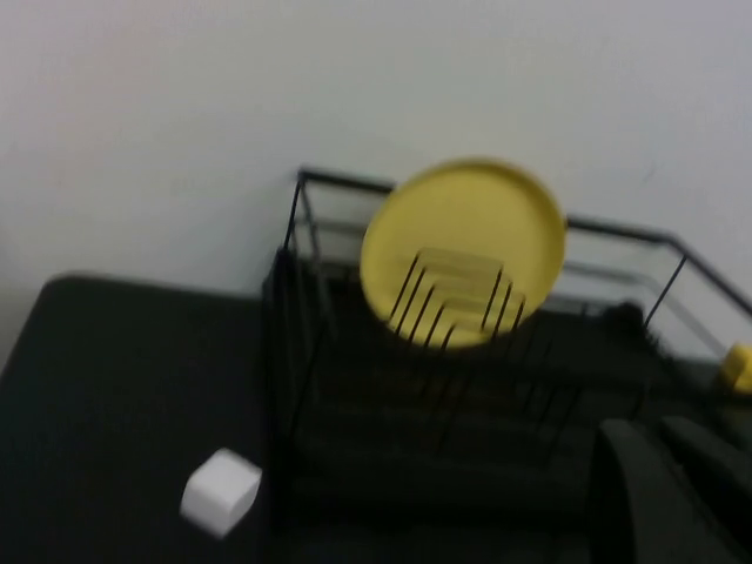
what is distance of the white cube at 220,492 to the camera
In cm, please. Estimated at 43.4 centimeters.
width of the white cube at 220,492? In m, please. That'd be about 0.044 meters.
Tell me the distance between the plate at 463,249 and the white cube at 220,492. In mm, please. Around 327 millimeters.
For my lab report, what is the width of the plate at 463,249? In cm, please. That'd be about 19.1 centimeters.
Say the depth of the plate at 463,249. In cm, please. Its depth is about 65.6 centimeters.
